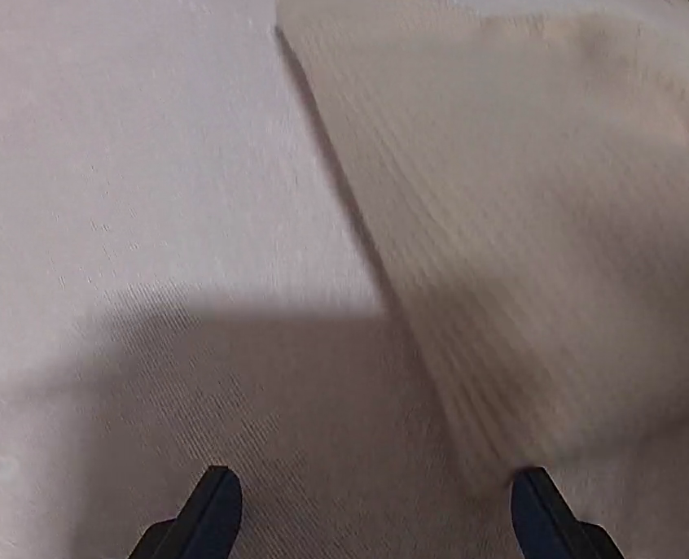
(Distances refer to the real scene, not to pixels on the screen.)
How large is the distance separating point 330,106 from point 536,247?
12.3 centimetres

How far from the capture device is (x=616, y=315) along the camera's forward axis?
153mm

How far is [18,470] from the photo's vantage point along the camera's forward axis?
11.9cm

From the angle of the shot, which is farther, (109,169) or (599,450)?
(109,169)

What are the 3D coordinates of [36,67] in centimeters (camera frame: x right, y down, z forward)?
(-19.3, -13.9, 25.6)

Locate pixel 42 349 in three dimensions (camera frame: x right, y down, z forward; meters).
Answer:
(-0.099, 0.020, 0.144)

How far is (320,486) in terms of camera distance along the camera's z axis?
131mm

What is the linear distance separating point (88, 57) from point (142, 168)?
0.13m

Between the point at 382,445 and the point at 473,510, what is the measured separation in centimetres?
3.3

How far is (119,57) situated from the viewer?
0.866 ft

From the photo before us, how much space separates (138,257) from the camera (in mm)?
171

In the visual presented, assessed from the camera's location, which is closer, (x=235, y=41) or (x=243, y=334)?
(x=243, y=334)

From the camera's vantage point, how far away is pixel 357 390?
0.15 m

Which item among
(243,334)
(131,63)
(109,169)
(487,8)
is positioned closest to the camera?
(243,334)

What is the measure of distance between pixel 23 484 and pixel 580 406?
170 millimetres

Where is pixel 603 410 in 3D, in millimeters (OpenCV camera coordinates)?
(82, 40, 142)

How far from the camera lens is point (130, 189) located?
192mm

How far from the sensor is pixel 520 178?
0.628 feet

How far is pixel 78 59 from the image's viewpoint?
0.860 ft

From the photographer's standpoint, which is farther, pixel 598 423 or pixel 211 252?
pixel 211 252

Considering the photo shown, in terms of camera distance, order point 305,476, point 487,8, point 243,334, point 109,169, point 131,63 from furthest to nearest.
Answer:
point 487,8 > point 131,63 > point 109,169 > point 243,334 > point 305,476

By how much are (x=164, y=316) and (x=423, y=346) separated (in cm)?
8.4

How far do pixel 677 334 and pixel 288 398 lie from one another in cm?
13.4
